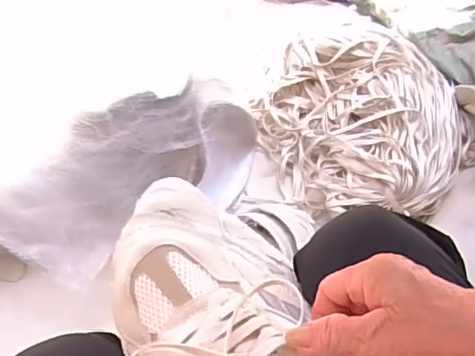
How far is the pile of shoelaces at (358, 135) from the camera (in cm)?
88.6
